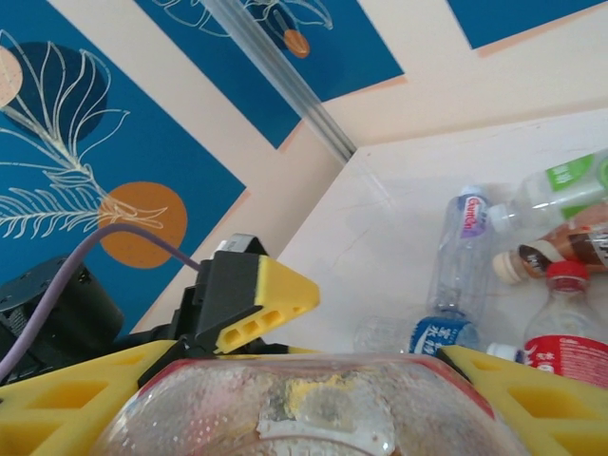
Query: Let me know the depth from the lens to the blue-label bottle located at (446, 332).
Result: 33.2 centimeters
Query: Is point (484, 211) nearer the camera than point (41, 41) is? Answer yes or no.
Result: yes
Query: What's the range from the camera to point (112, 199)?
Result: 65.7 centimeters
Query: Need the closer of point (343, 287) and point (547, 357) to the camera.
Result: point (547, 357)
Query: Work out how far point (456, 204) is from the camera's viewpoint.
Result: 44.4 centimeters
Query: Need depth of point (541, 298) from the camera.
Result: 35.7 centimeters
